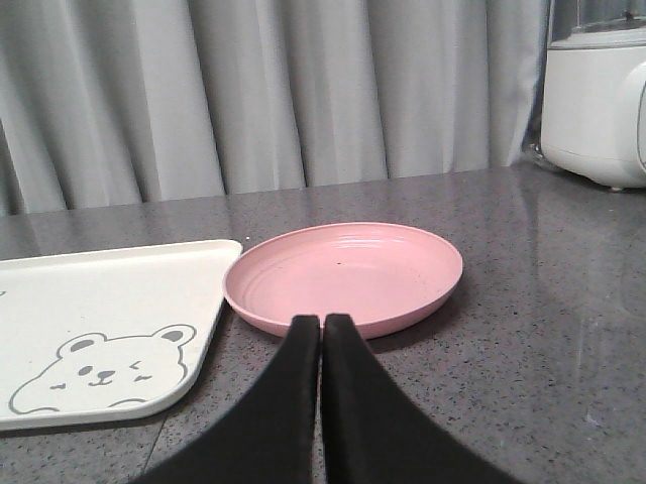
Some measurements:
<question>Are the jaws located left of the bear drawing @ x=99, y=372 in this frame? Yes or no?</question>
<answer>No.</answer>
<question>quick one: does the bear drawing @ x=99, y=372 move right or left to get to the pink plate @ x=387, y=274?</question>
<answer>right</answer>
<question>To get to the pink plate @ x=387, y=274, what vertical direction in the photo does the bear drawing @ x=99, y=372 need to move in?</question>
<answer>up</answer>
